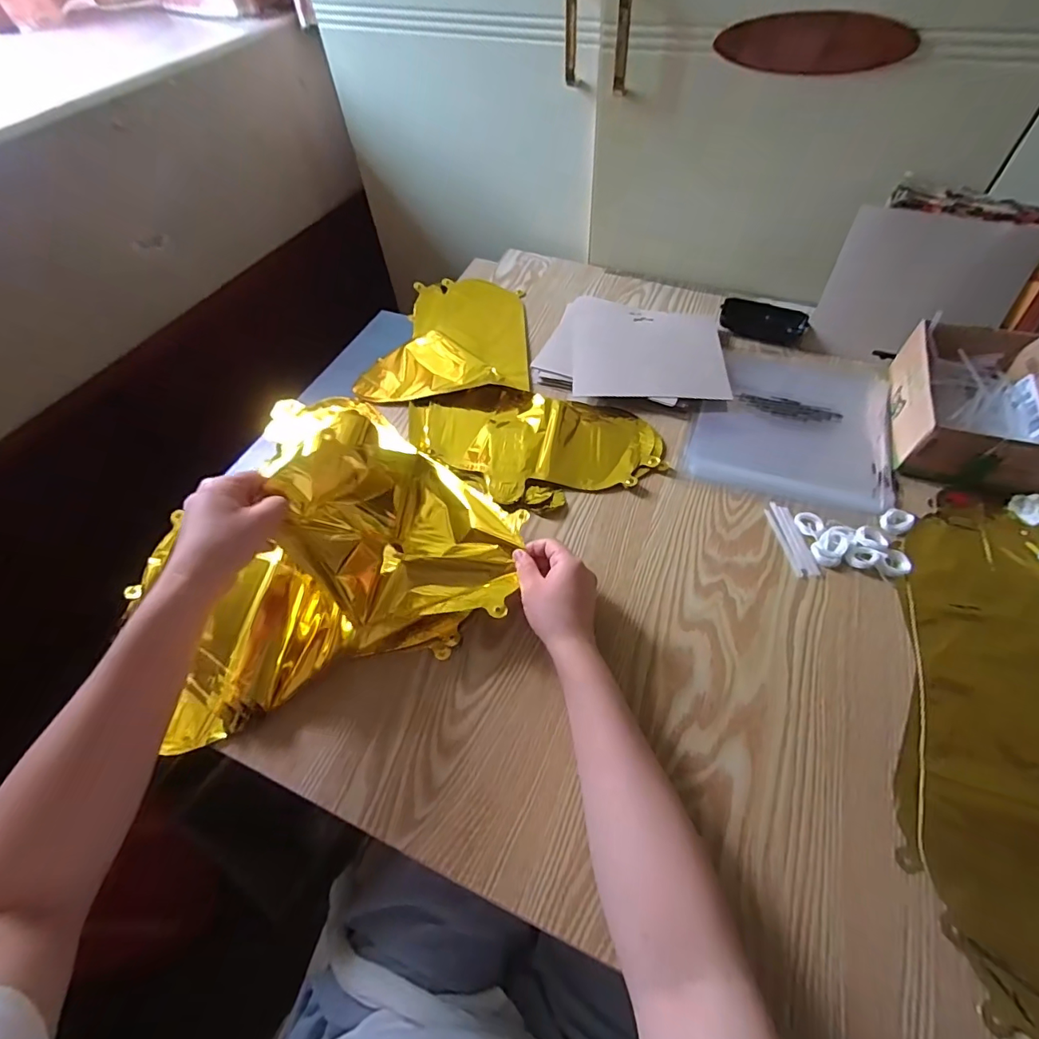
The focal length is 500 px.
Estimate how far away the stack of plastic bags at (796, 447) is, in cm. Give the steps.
Endpoints: (683, 453), (889, 453)
Actual size ~ 24.5 cm
Size in pixels = 889 - 683 = 206 px
Distance from the camera = focal length * actual size / size in pixels = 500 * 24.5 / 206 = 59.5 cm
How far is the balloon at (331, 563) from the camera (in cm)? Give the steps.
Endpoints: (293, 398), (175, 755)
Actual size ~ 32.5 cm
Size in pixels = sqrt((293 - 175)**2 + (755 - 398)**2) = 376 px
Distance from the camera = focal length * actual size / size in pixels = 500 * 32.5 / 376 = 43.2 cm
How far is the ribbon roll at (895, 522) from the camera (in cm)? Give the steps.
Endpoints: (878, 521), (915, 521)
Actual size ~ 3.7 cm
Size in pixels = 915 - 878 = 37 px
Distance from the camera = focal length * actual size / size in pixels = 500 * 3.7 / 37 = 50.0 cm
